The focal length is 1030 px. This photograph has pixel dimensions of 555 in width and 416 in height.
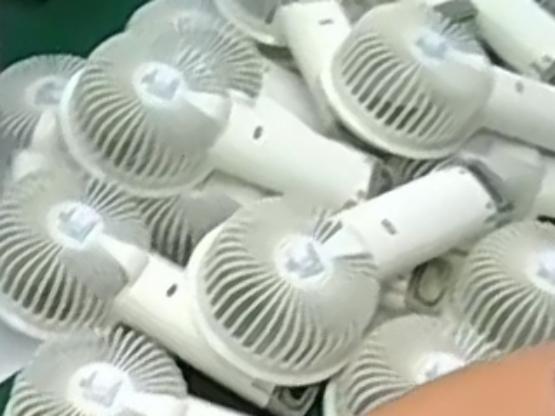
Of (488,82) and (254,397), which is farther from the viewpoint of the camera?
(488,82)

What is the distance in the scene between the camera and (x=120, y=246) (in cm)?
50.1

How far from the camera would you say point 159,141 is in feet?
1.749

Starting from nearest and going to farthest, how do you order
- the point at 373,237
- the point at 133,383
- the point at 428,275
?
the point at 133,383, the point at 373,237, the point at 428,275

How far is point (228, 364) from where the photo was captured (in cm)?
50.0

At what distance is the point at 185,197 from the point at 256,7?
160mm

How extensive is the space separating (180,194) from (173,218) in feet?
0.045

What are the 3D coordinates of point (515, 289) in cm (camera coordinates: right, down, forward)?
(11.5, 4.0, 54.2)

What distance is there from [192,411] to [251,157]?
143 mm

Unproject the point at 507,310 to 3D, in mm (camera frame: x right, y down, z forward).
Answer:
(110, 50, 539)

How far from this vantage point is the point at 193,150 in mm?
536

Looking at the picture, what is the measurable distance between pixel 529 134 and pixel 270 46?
0.159 metres

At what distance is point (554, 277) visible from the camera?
0.547 m

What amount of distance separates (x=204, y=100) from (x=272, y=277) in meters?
0.108

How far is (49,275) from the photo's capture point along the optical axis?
49.1cm

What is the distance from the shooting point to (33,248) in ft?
1.600

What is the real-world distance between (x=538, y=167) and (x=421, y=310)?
120 mm

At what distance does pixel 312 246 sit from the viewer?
502 millimetres

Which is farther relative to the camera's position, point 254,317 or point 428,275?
point 428,275

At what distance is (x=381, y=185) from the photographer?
1.889ft

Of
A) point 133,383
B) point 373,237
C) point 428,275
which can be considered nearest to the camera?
point 133,383

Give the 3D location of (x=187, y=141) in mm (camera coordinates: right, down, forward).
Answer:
(-47, -34, 534)

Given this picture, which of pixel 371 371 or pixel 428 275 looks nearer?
pixel 371 371
